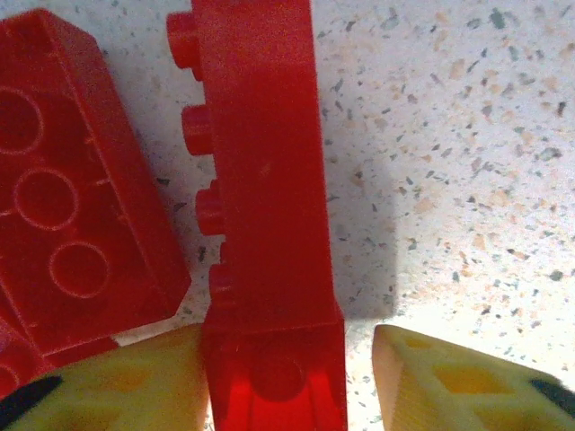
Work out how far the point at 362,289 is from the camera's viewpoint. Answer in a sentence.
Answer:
The photo places the point at 362,289 at a depth of 10.1 cm.
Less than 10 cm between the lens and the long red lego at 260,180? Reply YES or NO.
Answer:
YES.
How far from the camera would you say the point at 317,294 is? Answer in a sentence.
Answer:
Relative to the camera, the point at 317,294 sits at a depth of 6.7 cm.
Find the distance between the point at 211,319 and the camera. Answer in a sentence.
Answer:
The camera sees the point at 211,319 at a depth of 7.5 cm.
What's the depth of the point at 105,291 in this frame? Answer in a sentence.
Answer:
Relative to the camera, the point at 105,291 sits at a depth of 7.7 cm.
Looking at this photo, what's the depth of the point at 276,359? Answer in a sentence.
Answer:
The camera is separated from the point at 276,359 by 7.4 cm.
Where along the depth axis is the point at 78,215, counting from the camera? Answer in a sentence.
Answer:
In this image, the depth of the point at 78,215 is roughly 7.1 cm.
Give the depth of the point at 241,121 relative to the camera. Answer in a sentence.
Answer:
The range from the camera to the point at 241,121 is 6.1 cm.
